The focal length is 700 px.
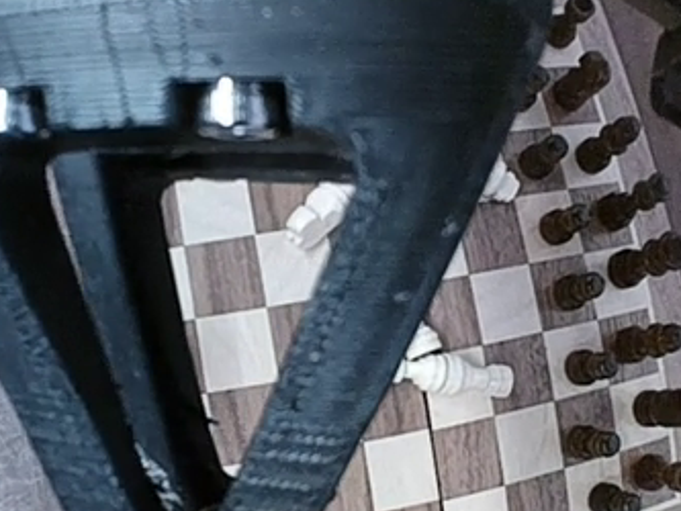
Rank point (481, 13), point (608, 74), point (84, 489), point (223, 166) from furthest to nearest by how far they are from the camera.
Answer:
point (608, 74) → point (223, 166) → point (84, 489) → point (481, 13)

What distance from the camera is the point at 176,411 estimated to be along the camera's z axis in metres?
0.091

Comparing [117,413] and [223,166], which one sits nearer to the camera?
[117,413]

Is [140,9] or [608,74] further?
[608,74]

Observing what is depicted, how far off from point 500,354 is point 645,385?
78 mm

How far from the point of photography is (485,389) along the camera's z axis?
28.1cm

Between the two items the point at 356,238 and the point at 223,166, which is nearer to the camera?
the point at 356,238

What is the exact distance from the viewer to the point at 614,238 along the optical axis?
31.5 centimetres

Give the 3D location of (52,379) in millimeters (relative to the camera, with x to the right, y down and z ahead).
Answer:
(-29, 13, 65)

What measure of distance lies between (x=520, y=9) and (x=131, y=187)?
6.1 cm

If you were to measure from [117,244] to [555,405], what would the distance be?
0.814 ft

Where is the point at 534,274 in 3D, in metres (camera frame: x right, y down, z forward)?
(0.087, 0.008, 0.303)

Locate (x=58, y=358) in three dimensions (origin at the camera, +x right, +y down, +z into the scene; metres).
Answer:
(-0.028, 0.010, 0.065)

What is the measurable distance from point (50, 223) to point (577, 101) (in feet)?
0.963

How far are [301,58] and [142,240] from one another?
0.165 ft

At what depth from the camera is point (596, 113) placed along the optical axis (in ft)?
1.069

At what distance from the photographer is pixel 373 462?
0.904 feet

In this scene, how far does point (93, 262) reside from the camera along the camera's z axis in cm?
8.9

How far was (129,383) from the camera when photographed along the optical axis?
88 mm

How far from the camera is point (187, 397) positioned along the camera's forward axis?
96 mm

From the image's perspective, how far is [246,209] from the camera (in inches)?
11.32

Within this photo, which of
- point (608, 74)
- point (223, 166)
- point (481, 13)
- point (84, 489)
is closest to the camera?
point (481, 13)
